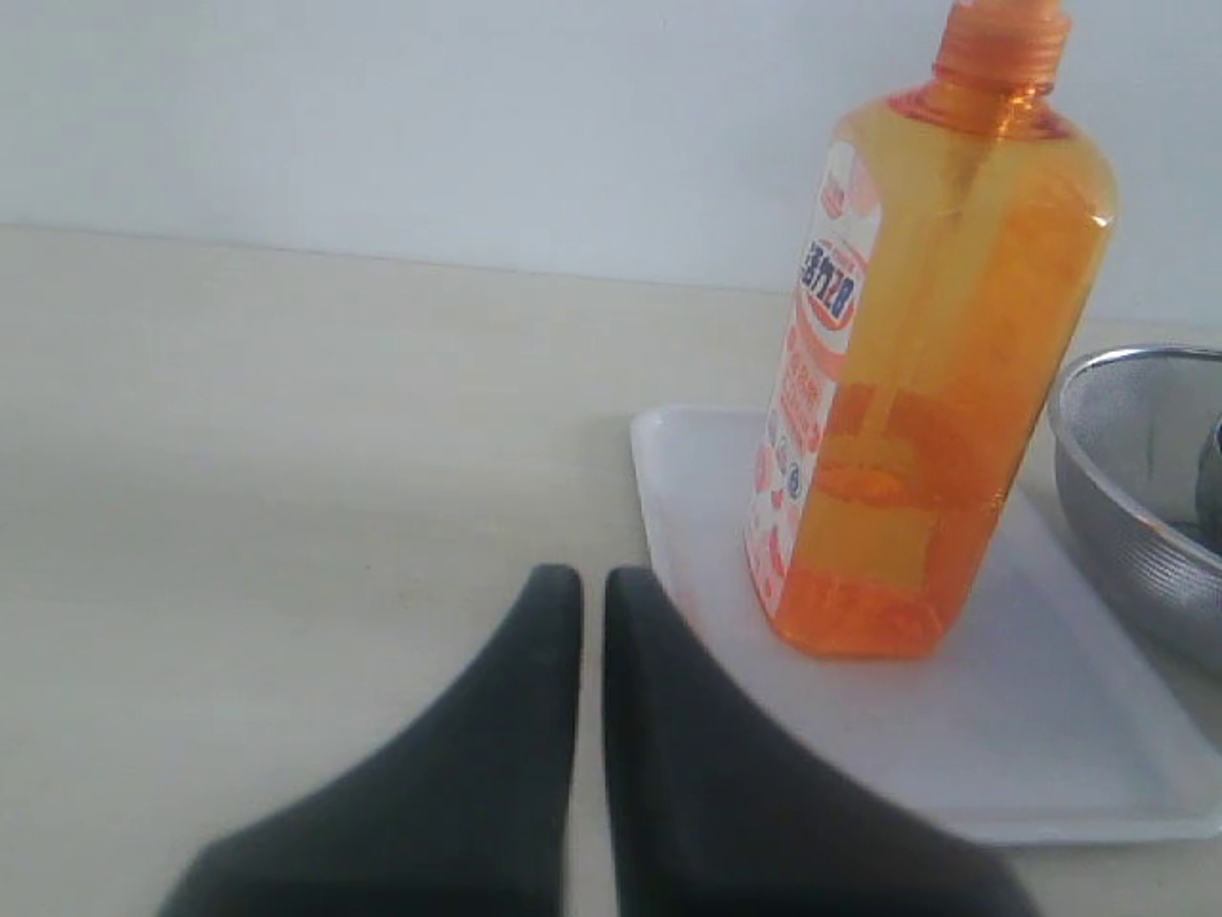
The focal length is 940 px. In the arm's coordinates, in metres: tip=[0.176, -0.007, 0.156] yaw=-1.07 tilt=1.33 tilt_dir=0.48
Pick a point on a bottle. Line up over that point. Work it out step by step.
Bottle: pixel (925, 342)
Going straight down, the gripper lands: below the picture
Error right in the picture: about 0.101 m
Error up in the picture: about 0.172 m
Picture right, in the arm's axes = (cos(yaw), sin(yaw)) = (cos(-1.07), sin(-1.07)) = (0.480, -0.877)
Picture up, in the arm's axes = (-sin(yaw), cos(yaw)) = (0.877, 0.480)
Move = error right * picture right + error up * picture up = 0.101 * (0.480, -0.877) + 0.172 * (0.877, 0.480) = (0.199, -0.006) m
Target = tip + move = (0.176, -0.007) + (0.199, -0.006) = (0.375, -0.013) m
Distance to move = sqrt(0.199^2 + (-0.006)^2) = 0.199 m
Lined up already (within 0.02 m)? 0.199 >= 0.02, so no
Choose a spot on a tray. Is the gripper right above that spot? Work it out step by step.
Tray: pixel (1070, 753)
Going straight down, the gripper lands: below the picture
Error right in the picture: about 0.181 m
Error up in the picture: about 0.131 m
Picture right, in the arm's axes = (cos(yaw), sin(yaw)) = (cos(-1.07), sin(-1.07)) = (0.480, -0.877)
Picture up, in the arm's axes = (-sin(yaw), cos(yaw)) = (0.877, 0.480)
Move = error right * picture right + error up * picture up = 0.181 * (0.480, -0.877) + 0.131 * (0.877, 0.480) = (0.202, -0.096) m
Target = tip + move = (0.176, -0.007) + (0.202, -0.096) = (0.378, -0.103) m
Distance to move = sqrt(0.202^2 + (-0.096)^2) = 0.224 m
Lined up (within 0.02 m)? 0.224 >= 0.02, so no
